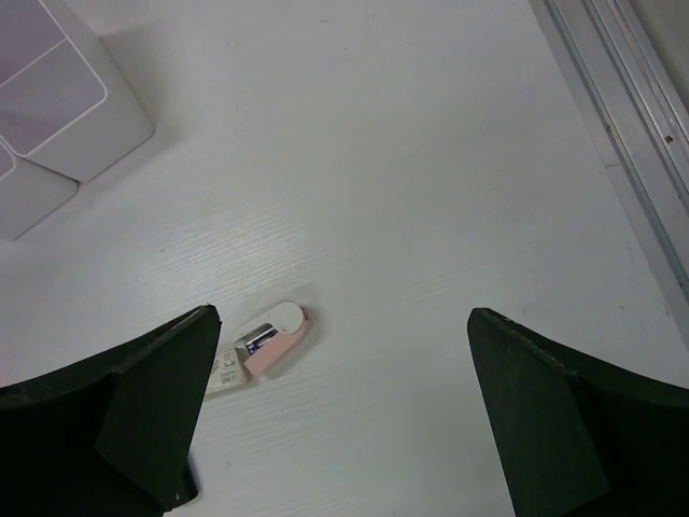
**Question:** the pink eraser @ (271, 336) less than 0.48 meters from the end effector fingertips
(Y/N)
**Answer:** Y

